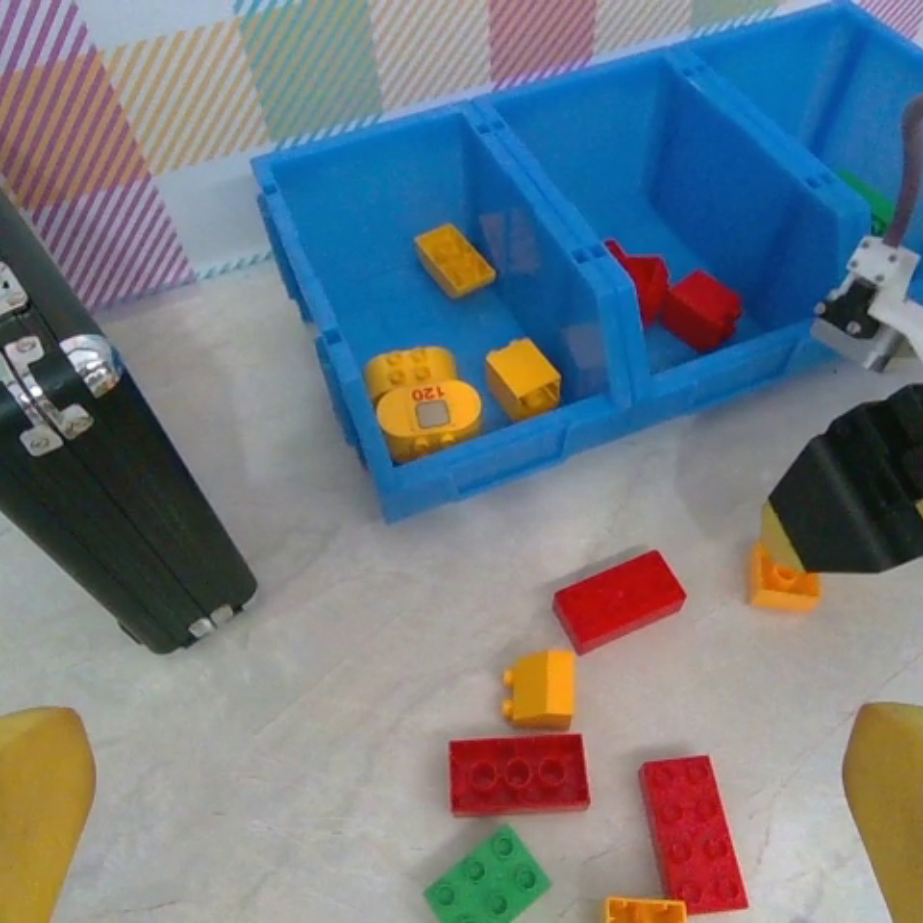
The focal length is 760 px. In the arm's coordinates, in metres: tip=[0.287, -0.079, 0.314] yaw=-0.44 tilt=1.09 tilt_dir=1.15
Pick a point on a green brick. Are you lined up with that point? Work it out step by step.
Green brick: at (498, 879)
Spot straight below the gripper: below the picture
Offset right in the picture ~ 0.004 m
Offset up in the picture ~ 0.023 m
Picture right, in the arm's axes = (cos(yaw), sin(yaw)) = (cos(-0.44), sin(-0.44)) = (0.905, -0.426)
Picture up, in the arm's axes = (-sin(yaw), cos(yaw)) = (0.426, 0.905)
Move = offset right * picture right + offset up * picture up = 0.004 * (0.905, -0.426) + 0.023 * (0.426, 0.905) = (0.013, 0.019) m
New position = tip + move = (0.287, -0.079) + (0.013, 0.019) = (0.300, -0.060) m
Distance to move = sqrt(0.013**2 + 0.019**2) = 0.023 m
Lined up (within 0.02 m)? 0.023 >= 0.02, so no
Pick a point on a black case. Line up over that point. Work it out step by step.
Black case: at (29, 404)
Spot straight below the gripper: below the picture
Offset right in the picture ~ -0.144 m
Offset up in the picture ~ 0.134 m
Picture right, in the arm's axes = (cos(yaw), sin(yaw)) = (cos(-0.44), sin(-0.44)) = (0.905, -0.426)
Picture up, in the arm's axes = (-sin(yaw), cos(yaw)) = (0.426, 0.905)
Move = offset right * picture right + offset up * picture up = -0.144 * (0.905, -0.426) + 0.134 * (0.426, 0.905) = (-0.073, 0.183) m
New position = tip + move = (0.287, -0.079) + (-0.073, 0.183) = (0.214, 0.104) m
Distance to move = sqrt((-0.073)**2 + 0.183**2) = 0.197 m
Lined up before the move (within 0.02 m)? 0.197 >= 0.02, so no
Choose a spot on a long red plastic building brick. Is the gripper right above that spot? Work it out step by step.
Long red plastic building brick: at (691, 835)
Spot straight below the gripper: below the picture
Offset right in the picture ~ 0.091 m
Offset up in the picture ~ 0.039 m
Picture right, in the arm's axes = (cos(yaw), sin(yaw)) = (cos(-0.44), sin(-0.44)) = (0.905, -0.426)
Picture up, in the arm's axes = (-sin(yaw), cos(yaw)) = (0.426, 0.905)
Move = offset right * picture right + offset up * picture up = 0.091 * (0.905, -0.426) + 0.039 * (0.426, 0.905) = (0.099, -0.003) m
New position = tip + move = (0.287, -0.079) + (0.099, -0.003) = (0.386, -0.082) m
Distance to move = sqrt(0.099**2 + (-0.003)**2) = 0.099 m
Lined up (within 0.02 m)? 0.099 >= 0.02, so no
